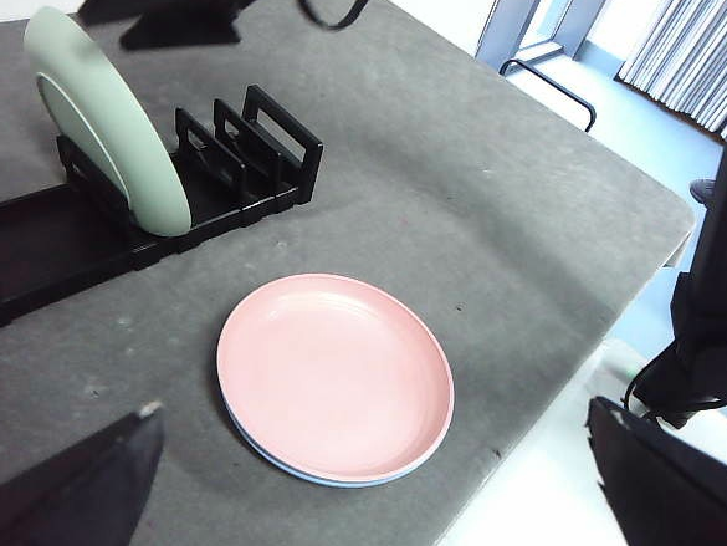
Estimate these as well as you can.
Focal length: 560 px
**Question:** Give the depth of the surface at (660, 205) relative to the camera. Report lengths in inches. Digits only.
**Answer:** 34

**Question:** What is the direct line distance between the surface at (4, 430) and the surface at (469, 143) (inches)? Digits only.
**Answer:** 26

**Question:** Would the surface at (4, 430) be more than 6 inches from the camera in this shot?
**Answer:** Yep

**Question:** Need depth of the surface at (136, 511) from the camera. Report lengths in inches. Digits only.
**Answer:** 4

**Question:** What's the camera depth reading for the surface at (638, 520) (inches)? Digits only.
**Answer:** 4

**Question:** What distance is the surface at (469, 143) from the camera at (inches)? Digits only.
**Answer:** 33

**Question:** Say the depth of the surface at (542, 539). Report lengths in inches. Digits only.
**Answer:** 18

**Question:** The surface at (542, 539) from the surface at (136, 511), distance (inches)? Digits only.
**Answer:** 17

